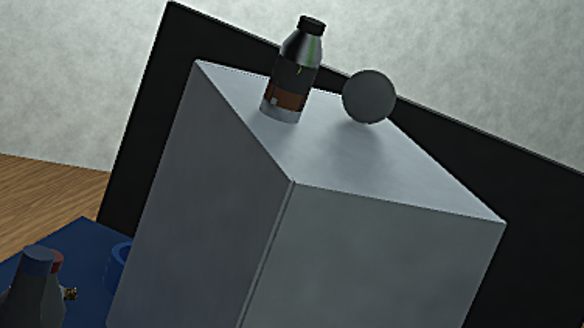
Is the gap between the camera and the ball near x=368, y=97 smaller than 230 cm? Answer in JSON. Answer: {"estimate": true}
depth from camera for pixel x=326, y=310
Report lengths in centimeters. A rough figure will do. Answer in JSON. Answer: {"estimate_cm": 99}
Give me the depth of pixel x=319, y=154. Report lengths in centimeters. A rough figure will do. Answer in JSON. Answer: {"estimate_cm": 103}
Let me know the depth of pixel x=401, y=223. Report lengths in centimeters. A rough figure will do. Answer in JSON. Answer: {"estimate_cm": 98}
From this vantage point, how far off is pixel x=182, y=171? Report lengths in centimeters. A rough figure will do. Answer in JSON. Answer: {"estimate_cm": 118}
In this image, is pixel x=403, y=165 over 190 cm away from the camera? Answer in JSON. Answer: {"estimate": false}
